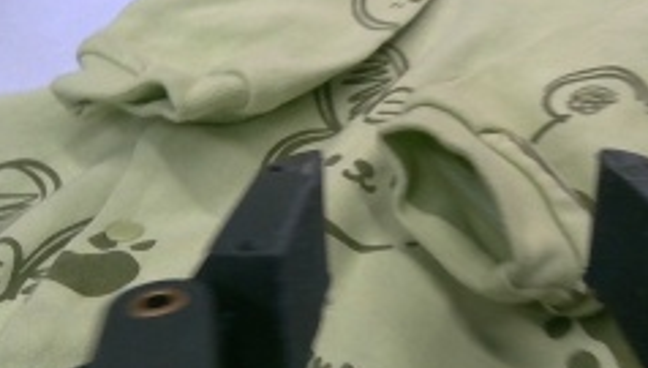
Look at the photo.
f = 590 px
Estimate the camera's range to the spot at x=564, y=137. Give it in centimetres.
16.4 centimetres
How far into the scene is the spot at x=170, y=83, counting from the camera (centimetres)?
16.2 centimetres
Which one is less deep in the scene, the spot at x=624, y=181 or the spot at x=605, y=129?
the spot at x=624, y=181
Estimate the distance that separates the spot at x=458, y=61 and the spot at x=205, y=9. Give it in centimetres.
9.3 centimetres
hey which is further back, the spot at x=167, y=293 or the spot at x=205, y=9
the spot at x=205, y=9
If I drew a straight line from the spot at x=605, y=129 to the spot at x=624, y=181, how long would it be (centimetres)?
8.6 centimetres
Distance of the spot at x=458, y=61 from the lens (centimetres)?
19.2 centimetres
